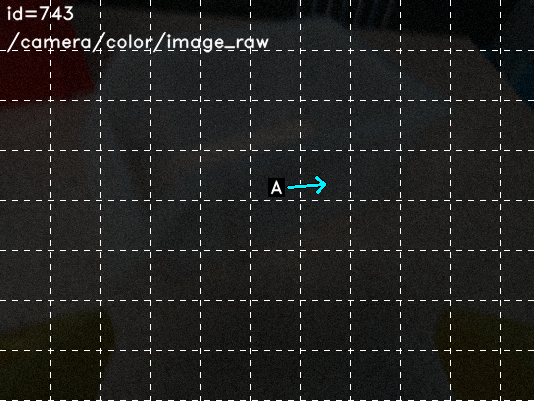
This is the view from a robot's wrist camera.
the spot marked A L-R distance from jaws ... 1 inch right
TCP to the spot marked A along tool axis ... 3 inches
